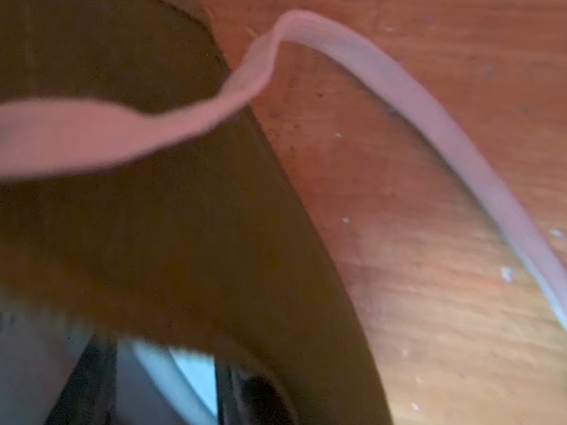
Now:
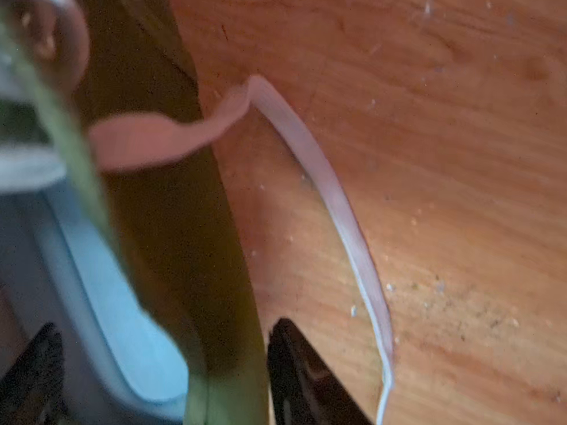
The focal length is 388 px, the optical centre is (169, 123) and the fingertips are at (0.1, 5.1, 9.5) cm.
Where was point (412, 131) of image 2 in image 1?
[546, 7]
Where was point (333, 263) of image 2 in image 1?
[461, 215]
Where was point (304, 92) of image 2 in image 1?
out of view
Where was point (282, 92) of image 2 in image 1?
[332, 12]
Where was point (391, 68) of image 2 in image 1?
out of view
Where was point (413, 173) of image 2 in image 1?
[561, 65]
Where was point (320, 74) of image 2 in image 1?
out of view
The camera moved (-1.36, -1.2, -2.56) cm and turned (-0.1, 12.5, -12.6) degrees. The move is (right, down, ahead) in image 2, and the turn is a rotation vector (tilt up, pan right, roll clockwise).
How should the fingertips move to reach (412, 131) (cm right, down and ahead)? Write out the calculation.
In image 1: (546, 7)
Lens distortion: small, but non-square pixels can throw off triangulation
Depth ≈ 14.8 cm
Right of the camera = (x − centre x) × depth / focal length = (412 − 169) × 14.8 / 388 = 9.3 cm
Down from the camera = (y − centre y) × depth / focal length = (131 − 123) × 14.8 / 388 = 0.3 cm
Offset = (right, down, depth) − fingertips = (9.3, 0.3, 14.8) − (0.1, 5.1, 9.5) = (9.2, -4.8, 5.3) cm
Between the fingers? no
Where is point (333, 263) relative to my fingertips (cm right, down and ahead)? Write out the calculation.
In image 1: (461, 215)
Lens distortion: small, but non-square pixels can throw off triangulation
Depth ≈ 15.6 cm
Right of the camera ≈ 6.6 cm
Down from the camera ≈ 5.3 cm
Offset = (right, down, depth) − fingertips = (6.6, 5.3, 15.6) − (0.1, 5.1, 9.5) = (6.5, 0.2, 6.1) cm
Between the fingers? no
